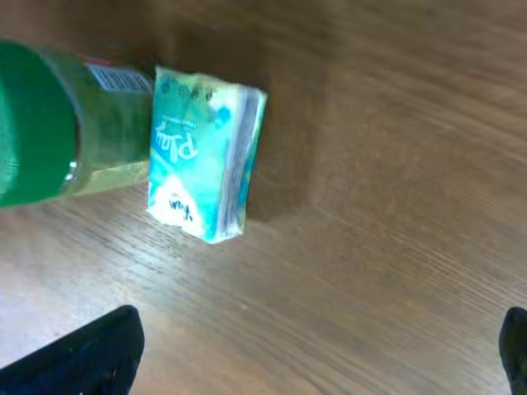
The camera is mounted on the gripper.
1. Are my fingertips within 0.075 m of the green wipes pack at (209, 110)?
No
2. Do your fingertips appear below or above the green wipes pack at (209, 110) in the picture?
Below
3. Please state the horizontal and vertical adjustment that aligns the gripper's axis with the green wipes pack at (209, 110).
0.048 m to the left; 0.040 m up
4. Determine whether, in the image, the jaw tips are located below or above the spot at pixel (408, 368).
Above
